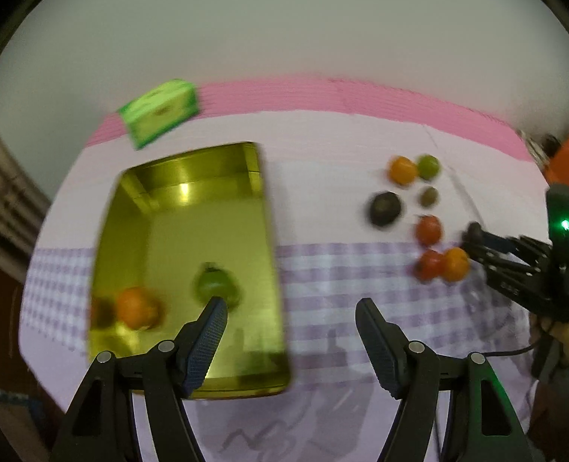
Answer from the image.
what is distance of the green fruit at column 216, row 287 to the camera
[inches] Roughly 6.8 inches.
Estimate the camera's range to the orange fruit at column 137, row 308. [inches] Roughly 6.4 inches.
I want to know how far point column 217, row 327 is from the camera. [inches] Roughly 3.8 inches.
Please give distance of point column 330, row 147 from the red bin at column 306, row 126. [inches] No red bin in this image.
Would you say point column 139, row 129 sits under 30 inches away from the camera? Yes.
